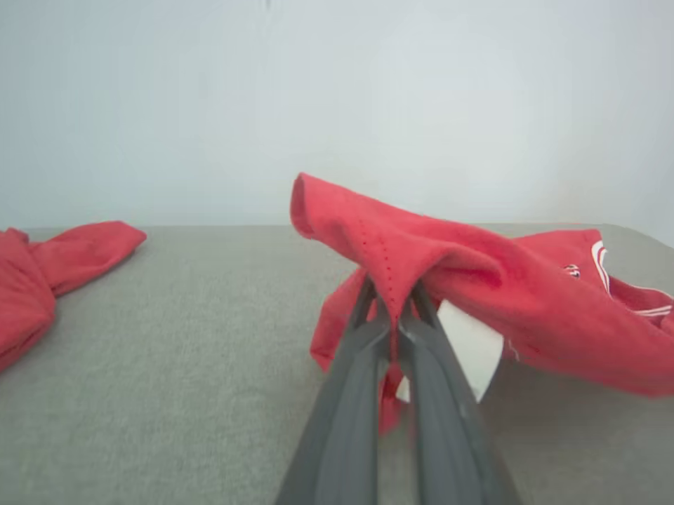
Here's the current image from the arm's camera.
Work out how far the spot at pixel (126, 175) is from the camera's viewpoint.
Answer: 54.7 centimetres
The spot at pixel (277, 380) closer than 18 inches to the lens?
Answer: yes
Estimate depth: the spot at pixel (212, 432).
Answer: 19.2 centimetres
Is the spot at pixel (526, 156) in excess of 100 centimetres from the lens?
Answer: no
